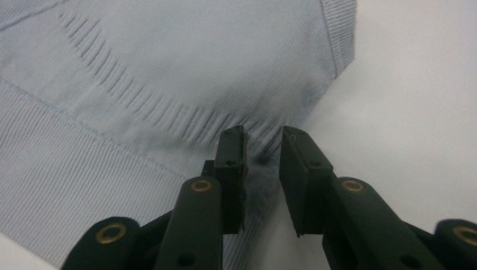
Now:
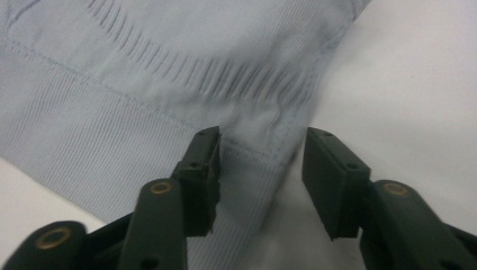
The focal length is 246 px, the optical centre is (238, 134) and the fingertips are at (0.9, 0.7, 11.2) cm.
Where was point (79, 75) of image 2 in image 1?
[50, 108]
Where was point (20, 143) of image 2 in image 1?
out of view
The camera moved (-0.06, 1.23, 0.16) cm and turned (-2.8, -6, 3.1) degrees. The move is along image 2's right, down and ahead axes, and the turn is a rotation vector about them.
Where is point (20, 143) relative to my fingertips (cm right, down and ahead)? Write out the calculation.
Same point in image 1: out of view, so can't triangulate
Depth: about 12.5 cm
Right of the camera = (x - centre x) * depth / focal length = (20 - 238) * 12.5 / 246 = -11.1 cm
Down from the camera = (y - centre y) * depth / focal length = (143 - 134) * 12.5 / 246 = 0.5 cm
From the fingertips = (right, down, depth) - fingertips = (-11.1, 0.5, 12.5) - (0.9, 0.7, 11.2) = (-12.0, -0.2, 1.3) cm
Is that point where the fingertips would close? no
